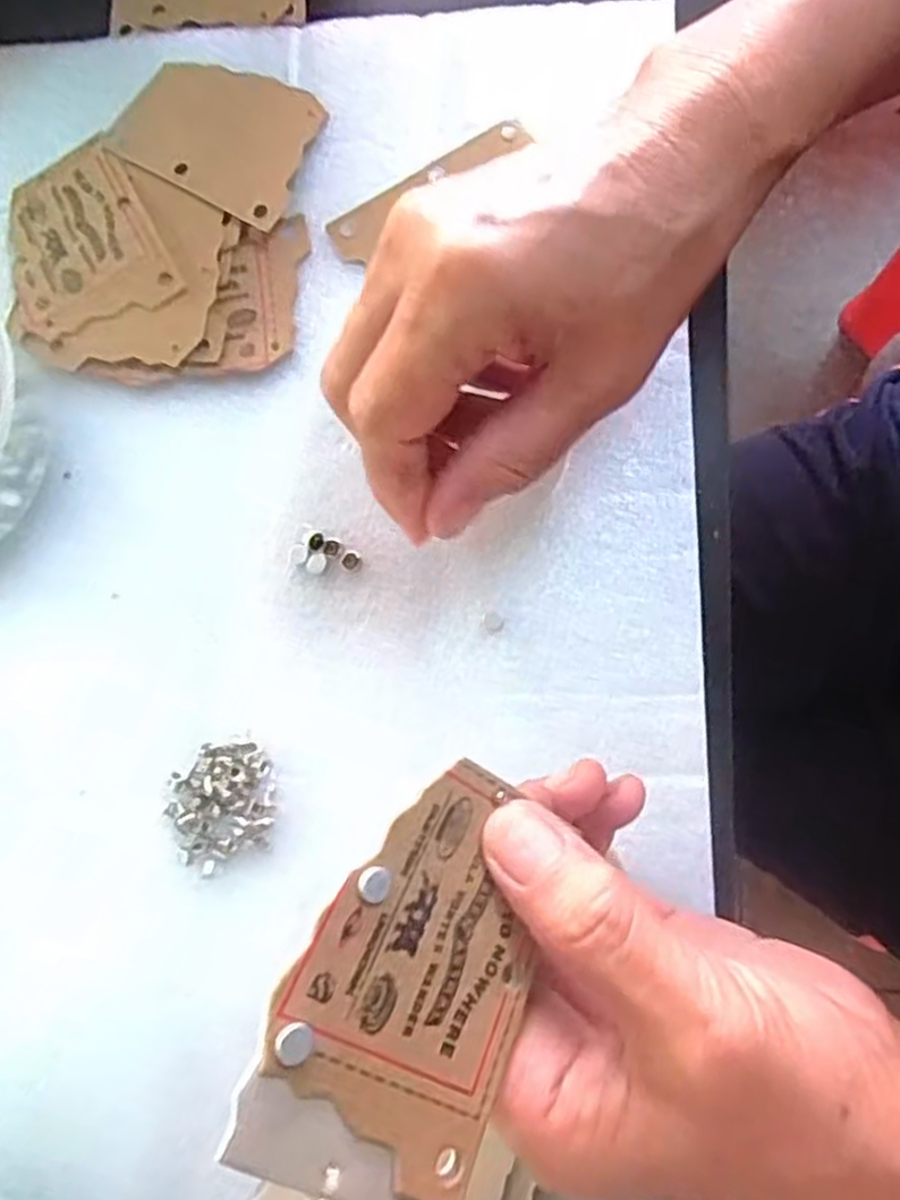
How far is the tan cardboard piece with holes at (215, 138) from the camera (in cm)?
30.2
